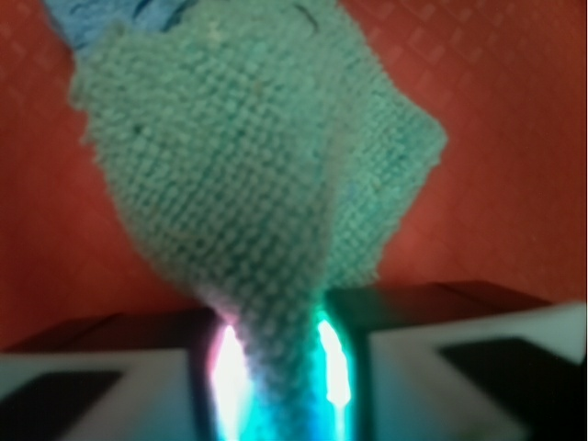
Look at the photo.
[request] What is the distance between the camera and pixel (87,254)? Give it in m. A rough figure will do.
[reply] 0.07 meters
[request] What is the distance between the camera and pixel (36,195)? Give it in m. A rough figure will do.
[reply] 0.07 meters
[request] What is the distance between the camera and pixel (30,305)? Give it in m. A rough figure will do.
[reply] 0.07 meters
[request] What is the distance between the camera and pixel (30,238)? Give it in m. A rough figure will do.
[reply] 0.07 meters
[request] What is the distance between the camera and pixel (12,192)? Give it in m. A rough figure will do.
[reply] 0.07 meters
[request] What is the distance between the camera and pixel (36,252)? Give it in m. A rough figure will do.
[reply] 0.07 meters
